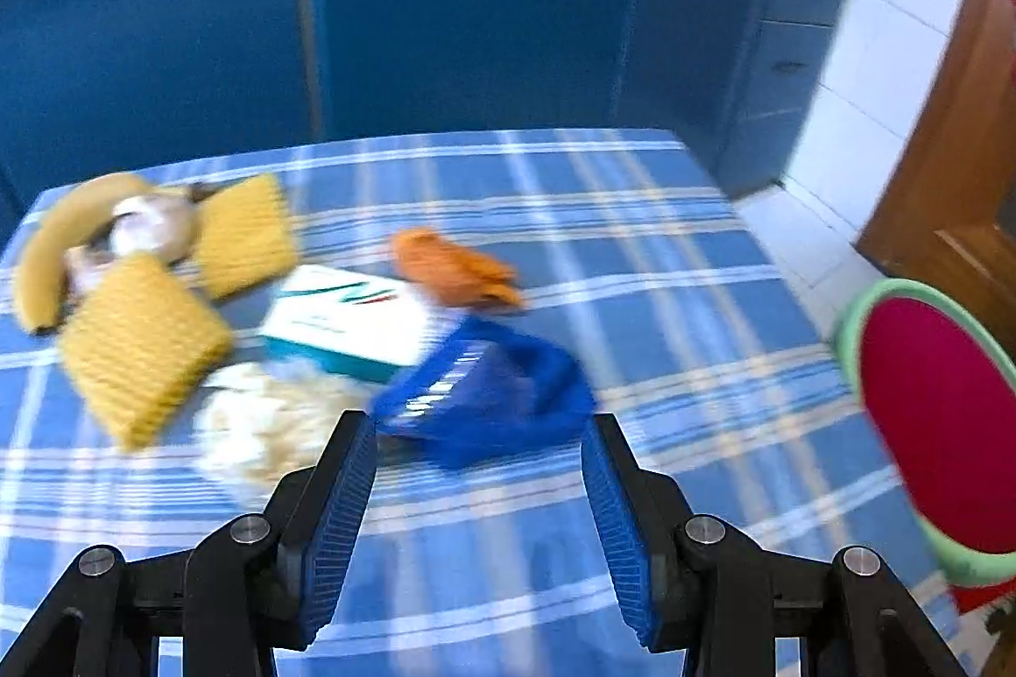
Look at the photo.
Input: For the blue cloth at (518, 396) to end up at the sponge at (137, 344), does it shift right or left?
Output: left
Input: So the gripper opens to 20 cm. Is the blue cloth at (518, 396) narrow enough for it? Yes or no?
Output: yes
